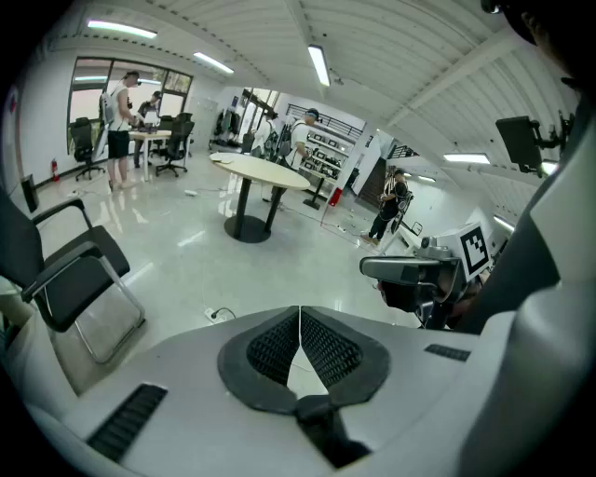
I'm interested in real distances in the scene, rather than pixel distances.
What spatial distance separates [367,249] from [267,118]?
11.191ft

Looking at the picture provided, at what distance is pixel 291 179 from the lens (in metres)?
1.227

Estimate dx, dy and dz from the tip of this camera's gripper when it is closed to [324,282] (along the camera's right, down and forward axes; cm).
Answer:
(26.4, 45.0, 134.2)

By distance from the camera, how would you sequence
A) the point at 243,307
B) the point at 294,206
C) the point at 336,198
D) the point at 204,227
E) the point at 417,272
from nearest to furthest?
the point at 417,272
the point at 243,307
the point at 204,227
the point at 294,206
the point at 336,198

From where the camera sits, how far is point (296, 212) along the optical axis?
2.626 m

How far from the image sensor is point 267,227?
68.17 inches

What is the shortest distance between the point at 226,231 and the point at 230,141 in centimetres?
587.3

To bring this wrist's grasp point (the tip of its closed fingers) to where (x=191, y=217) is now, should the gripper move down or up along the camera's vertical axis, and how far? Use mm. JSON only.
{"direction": "up", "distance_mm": 272}

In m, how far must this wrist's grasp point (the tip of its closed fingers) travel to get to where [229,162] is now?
1.220

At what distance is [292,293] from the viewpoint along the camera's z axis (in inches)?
47.25

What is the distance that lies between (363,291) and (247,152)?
3.559m

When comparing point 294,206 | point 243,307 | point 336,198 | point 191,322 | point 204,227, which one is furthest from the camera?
point 336,198

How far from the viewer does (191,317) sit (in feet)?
2.358

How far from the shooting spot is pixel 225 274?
1.091 m

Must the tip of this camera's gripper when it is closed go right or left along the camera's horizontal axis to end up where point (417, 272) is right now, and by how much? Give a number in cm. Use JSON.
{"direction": "right", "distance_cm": 14.7}

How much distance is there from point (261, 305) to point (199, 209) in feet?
4.861

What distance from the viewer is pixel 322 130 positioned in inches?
132.55

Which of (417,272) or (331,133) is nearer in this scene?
(417,272)

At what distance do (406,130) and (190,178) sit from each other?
17.850 ft

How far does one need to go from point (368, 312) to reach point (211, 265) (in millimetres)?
1613

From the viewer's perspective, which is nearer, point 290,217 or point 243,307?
point 243,307

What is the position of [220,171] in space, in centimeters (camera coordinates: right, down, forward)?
(-190.7, -155.1, 297.6)

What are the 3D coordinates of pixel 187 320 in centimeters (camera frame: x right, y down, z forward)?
(-72.4, 55.4, 68.9)

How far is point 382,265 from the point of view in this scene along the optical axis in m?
0.171

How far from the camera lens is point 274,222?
2.061 meters

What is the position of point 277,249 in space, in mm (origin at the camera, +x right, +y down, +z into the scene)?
(-254, 154, 1600)

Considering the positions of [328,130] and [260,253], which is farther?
[328,130]
